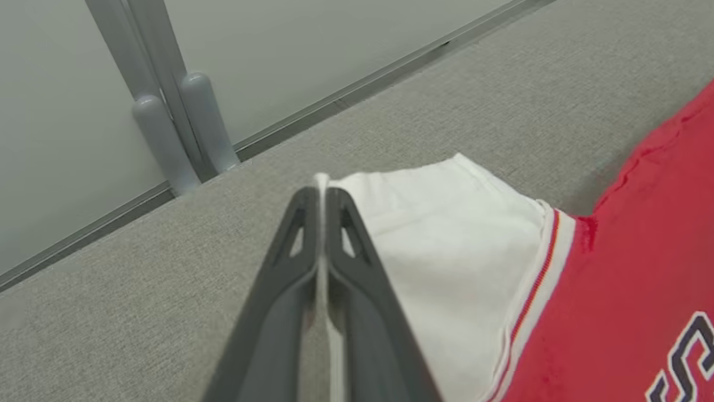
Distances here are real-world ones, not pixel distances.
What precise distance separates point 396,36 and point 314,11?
0.655ft

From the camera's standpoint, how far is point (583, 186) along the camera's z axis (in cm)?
30.5

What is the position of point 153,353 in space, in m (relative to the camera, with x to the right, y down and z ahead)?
(-0.107, 0.081, 0.222)

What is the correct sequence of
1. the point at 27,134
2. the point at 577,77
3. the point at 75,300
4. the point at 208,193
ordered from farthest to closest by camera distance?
the point at 27,134
the point at 577,77
the point at 208,193
the point at 75,300

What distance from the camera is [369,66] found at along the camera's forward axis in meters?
0.744

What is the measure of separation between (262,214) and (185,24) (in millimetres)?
315

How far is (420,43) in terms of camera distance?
2.604 feet

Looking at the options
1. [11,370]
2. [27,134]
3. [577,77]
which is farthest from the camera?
[27,134]

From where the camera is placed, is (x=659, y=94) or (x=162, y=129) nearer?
(x=659, y=94)

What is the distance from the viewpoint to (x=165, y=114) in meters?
0.531

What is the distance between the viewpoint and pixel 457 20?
0.814m

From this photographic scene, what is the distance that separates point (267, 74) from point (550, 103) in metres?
0.390

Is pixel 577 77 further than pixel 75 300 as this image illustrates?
Yes

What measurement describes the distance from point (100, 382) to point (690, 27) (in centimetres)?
58.0

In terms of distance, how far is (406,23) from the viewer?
28.65 inches

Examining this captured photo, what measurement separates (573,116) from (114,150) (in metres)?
0.509

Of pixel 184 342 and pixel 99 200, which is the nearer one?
pixel 184 342

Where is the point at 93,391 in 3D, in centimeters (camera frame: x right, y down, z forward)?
(-13.4, 9.8, 20.9)

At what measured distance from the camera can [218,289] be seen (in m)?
0.245

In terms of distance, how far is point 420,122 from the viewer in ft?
1.130

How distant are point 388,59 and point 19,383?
0.693m

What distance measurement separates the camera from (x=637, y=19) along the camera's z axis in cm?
45.2

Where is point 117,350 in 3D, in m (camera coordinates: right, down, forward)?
(-0.129, 0.081, 0.223)
